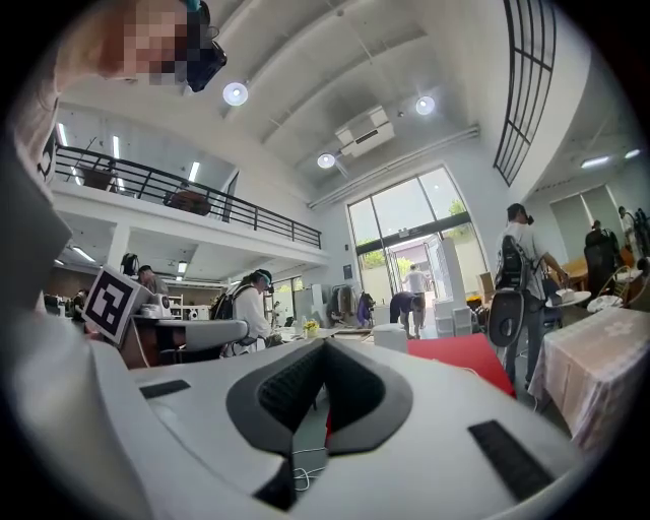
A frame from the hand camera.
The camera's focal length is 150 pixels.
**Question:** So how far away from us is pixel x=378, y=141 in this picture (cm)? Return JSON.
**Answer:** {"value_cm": 316.3}

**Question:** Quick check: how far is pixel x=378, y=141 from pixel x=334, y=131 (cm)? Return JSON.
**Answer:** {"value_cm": 115.0}

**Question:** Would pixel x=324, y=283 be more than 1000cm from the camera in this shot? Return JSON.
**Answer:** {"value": false}

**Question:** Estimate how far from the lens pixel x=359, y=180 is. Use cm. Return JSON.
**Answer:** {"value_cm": 397.5}

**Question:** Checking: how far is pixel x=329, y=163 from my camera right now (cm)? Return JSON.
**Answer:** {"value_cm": 348.6}

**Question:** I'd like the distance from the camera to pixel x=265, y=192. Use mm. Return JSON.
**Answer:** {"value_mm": 3598}

